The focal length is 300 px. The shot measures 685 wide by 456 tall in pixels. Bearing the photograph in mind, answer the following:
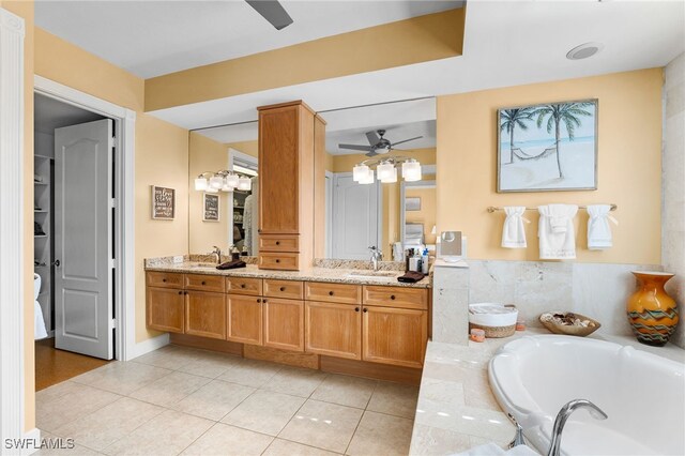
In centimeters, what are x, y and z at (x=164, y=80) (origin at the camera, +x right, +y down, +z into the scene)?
(-182, -150, 306)

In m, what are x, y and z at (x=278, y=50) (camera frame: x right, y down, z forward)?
(-0.54, -1.51, 2.56)

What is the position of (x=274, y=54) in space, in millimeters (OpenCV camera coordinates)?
(-585, -1496, 2578)

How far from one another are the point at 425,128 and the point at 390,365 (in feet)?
6.98

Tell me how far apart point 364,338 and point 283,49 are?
8.22 ft

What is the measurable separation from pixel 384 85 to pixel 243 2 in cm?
117

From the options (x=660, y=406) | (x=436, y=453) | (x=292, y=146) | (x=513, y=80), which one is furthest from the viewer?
(x=292, y=146)

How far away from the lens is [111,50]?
2.65 metres

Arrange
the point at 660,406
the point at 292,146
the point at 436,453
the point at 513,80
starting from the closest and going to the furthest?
the point at 436,453, the point at 660,406, the point at 513,80, the point at 292,146

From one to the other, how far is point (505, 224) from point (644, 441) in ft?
4.77

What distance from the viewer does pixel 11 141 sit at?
1.67 meters

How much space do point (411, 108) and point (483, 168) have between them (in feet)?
2.81

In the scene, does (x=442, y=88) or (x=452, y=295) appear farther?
(x=442, y=88)

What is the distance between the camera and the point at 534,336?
77.5 inches

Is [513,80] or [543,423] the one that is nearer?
[543,423]

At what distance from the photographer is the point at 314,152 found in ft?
10.1

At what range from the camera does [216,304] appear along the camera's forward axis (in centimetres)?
291

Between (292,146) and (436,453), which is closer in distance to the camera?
(436,453)

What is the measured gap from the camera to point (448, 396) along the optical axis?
1424mm

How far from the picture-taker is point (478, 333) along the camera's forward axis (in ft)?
6.82

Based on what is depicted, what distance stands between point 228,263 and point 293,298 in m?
0.90

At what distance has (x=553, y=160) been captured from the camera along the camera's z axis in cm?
233

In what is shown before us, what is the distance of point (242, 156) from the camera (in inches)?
134
